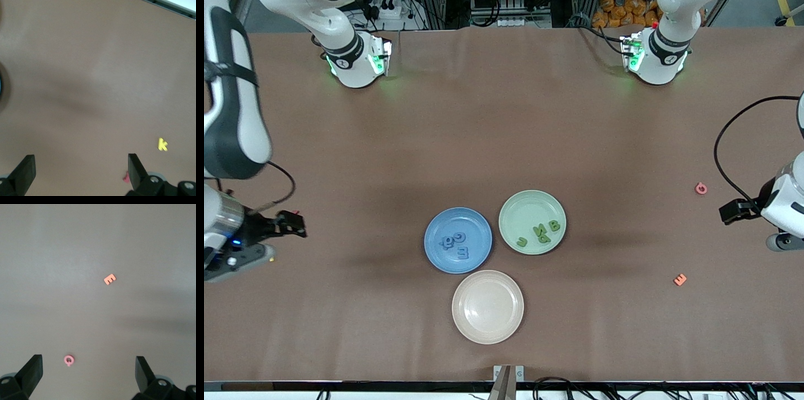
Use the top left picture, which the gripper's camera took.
- would 10 centimetres of forward travel leave the gripper short of the small yellow letter located at (163, 144)
[1] No [2] Yes
- 2
- Where's the small yellow letter located at (163, 144) relative to the claw, left or right?
[1] left [2] right
- 2
